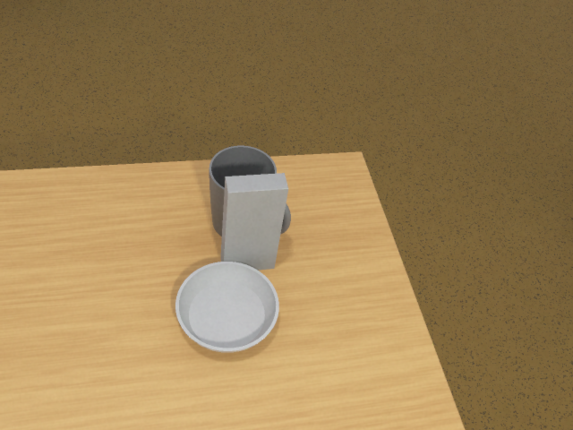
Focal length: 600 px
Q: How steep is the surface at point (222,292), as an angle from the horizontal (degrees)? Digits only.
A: 0
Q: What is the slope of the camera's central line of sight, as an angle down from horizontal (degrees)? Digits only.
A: 50
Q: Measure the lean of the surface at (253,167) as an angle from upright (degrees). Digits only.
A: 3
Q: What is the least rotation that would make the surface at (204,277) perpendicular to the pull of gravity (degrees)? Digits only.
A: 64
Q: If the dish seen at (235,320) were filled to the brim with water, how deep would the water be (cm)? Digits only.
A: 2.3
